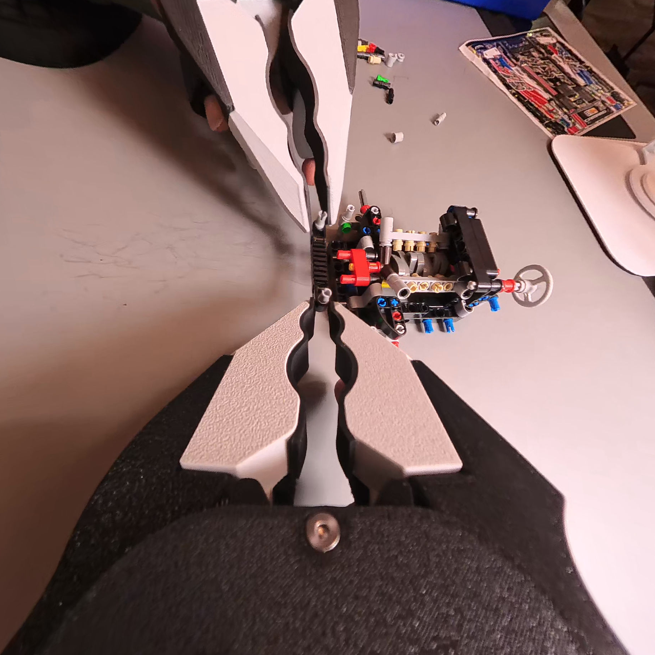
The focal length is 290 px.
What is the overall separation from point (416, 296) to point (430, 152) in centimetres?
16.2

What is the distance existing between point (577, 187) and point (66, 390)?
42.4 cm

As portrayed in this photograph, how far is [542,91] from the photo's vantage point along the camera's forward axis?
0.34 m

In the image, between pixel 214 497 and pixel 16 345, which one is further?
pixel 16 345

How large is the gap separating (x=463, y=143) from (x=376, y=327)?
22.4 cm

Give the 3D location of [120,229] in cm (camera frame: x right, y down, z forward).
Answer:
(-12.3, -5.8, 17.0)

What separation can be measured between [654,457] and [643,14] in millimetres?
4570

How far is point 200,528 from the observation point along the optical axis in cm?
4.9

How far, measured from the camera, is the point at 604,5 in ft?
8.35

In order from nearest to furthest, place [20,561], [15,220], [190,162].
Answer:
[20,561]
[15,220]
[190,162]

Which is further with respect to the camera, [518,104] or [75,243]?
[518,104]

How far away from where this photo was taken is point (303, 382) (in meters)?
0.16

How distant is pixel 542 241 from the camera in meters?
0.25

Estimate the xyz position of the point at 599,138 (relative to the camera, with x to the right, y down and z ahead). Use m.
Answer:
(0.296, -0.206, 0.319)

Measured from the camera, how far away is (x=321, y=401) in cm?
16.0

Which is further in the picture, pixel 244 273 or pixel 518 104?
pixel 518 104

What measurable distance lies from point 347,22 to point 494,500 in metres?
0.21

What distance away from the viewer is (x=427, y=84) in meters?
0.29

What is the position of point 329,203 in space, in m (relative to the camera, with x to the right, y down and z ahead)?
(0.001, -0.069, 0.161)

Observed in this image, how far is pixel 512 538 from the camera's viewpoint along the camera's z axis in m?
0.05

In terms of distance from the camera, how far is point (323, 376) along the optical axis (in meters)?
0.17

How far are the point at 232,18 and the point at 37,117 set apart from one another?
0.16 meters

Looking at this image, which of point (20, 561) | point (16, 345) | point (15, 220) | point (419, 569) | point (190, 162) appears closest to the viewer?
point (419, 569)
